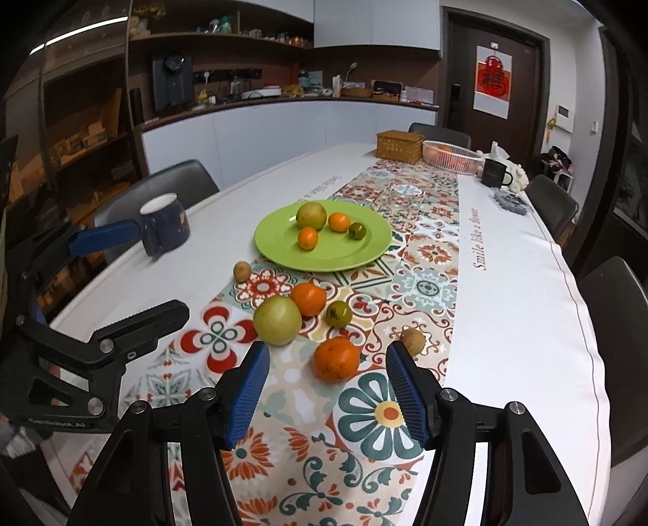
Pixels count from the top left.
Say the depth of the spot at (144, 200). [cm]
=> 46.5 cm.
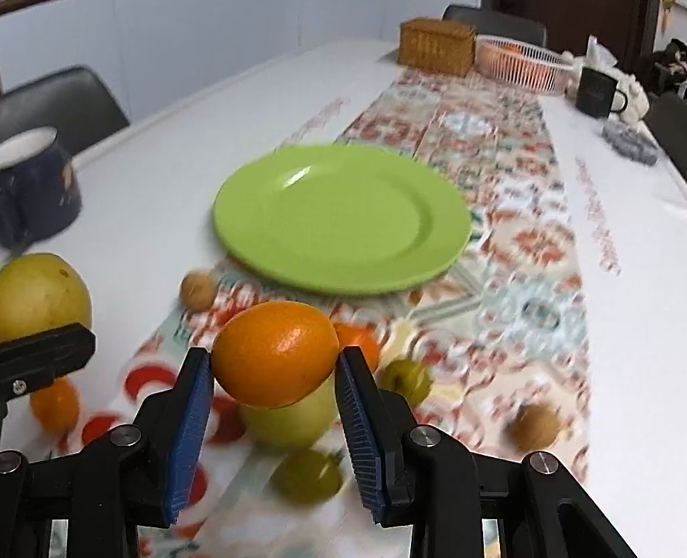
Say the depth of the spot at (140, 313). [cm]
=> 26.4 cm.
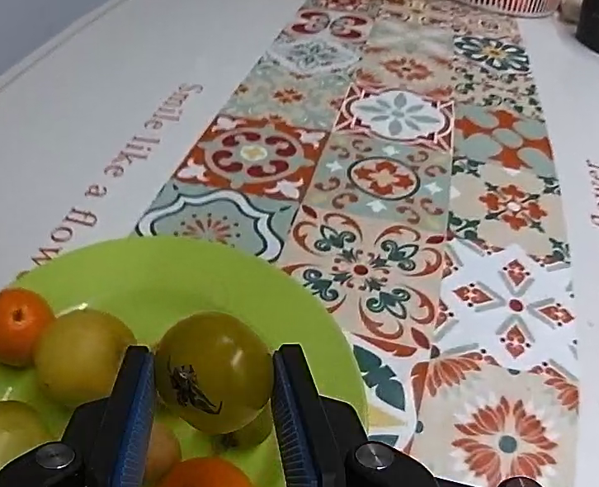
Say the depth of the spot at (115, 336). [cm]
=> 21.6 cm.
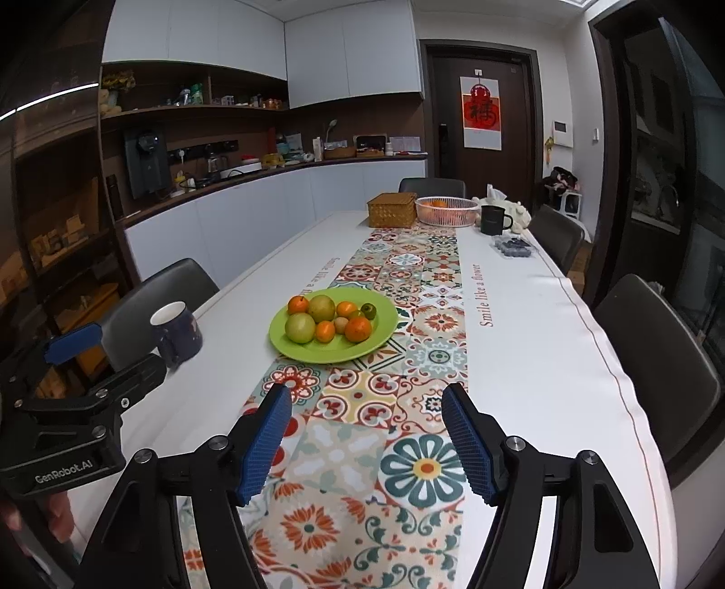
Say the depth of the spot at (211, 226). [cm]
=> 115.0 cm.
